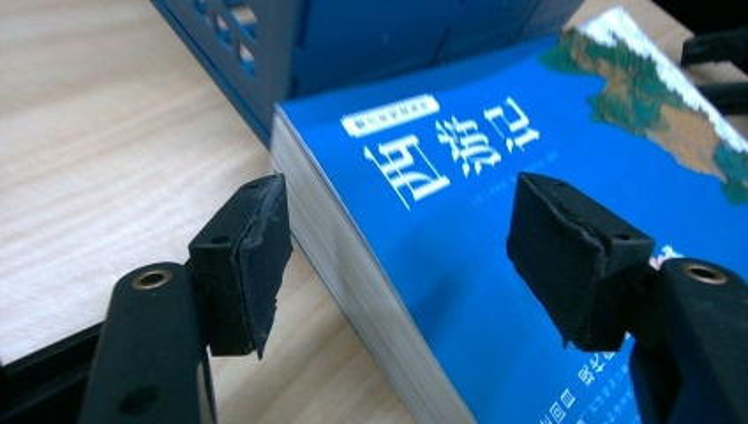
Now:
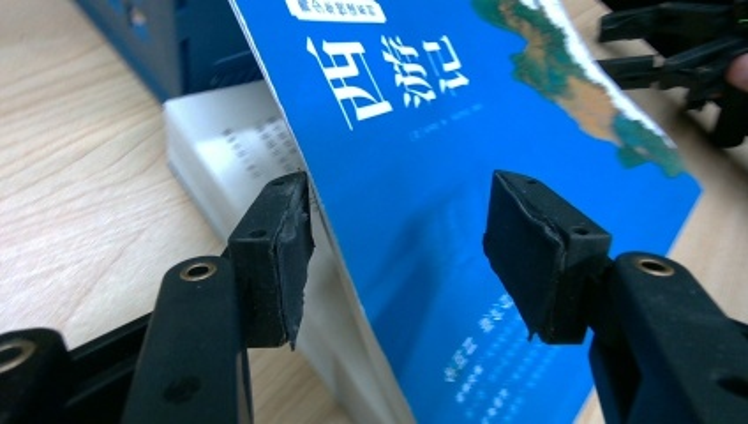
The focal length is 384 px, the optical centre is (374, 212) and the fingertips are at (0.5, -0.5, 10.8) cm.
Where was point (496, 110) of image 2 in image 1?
[575, 154]
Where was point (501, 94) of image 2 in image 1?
[580, 137]
